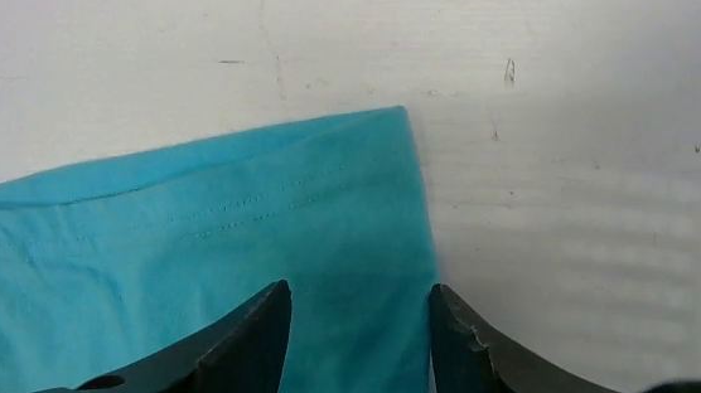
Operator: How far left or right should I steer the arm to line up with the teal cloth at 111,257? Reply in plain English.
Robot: That's 8.4 centimeters to the left.
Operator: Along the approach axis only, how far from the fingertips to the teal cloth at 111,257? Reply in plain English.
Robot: Roughly 1.8 centimeters ahead of the tips.
